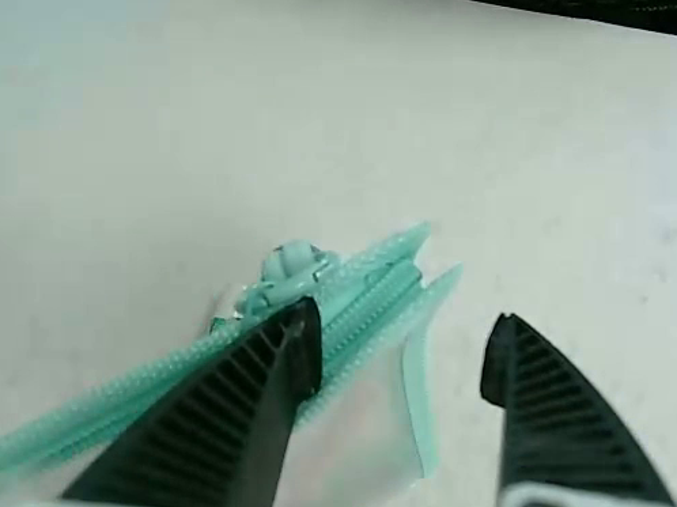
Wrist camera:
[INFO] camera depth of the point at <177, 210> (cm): 29.7
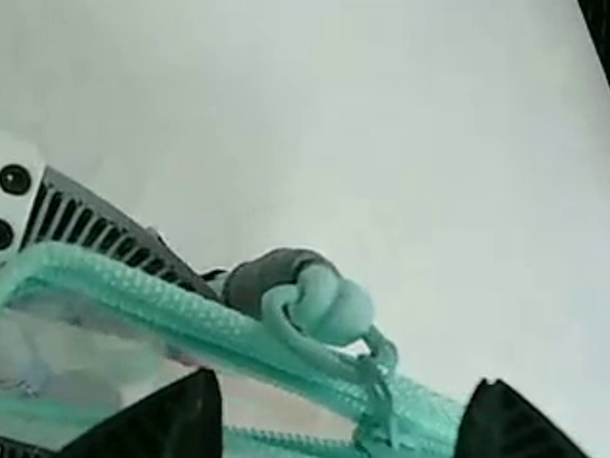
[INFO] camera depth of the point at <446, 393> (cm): 39.4
